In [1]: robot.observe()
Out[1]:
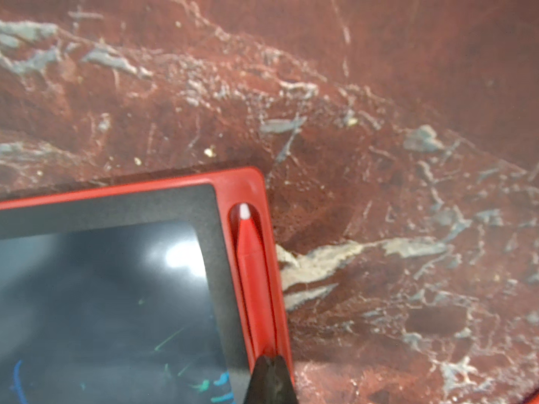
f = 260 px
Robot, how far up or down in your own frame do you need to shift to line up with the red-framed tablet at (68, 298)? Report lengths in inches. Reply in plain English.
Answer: In the gripper's frame, the red-framed tablet at (68, 298) sits relative to its pointing line, up or down, at 0.9 inches up.
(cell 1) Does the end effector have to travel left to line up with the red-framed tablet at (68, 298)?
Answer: Yes
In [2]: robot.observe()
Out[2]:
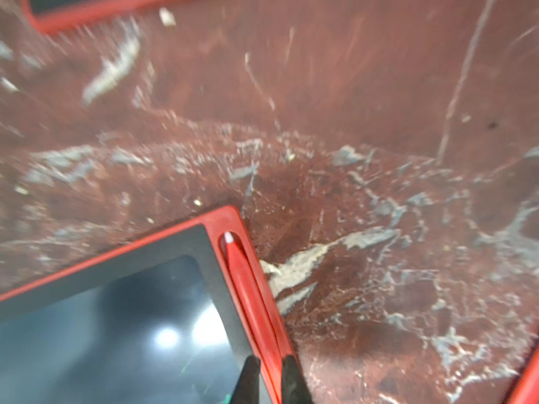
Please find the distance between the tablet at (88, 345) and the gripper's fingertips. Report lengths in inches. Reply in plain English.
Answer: The Euclidean distance from the gripper fingertips to the tablet at (88, 345) is 3.6 inches.
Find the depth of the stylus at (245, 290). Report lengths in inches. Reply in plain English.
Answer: From the viewpoint of this photo, the stylus at (245, 290) is 4.3 inches away.
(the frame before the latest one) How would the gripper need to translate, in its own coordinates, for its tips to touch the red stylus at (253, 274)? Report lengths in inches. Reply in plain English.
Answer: The TCP reaches the red stylus at (253, 274) after a tool-frame translation of 0.2 inches left, 1.4 inches up and 0.3 inches forward.
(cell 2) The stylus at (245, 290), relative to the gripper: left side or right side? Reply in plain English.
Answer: The stylus at (245, 290) lies to the gripper's left.
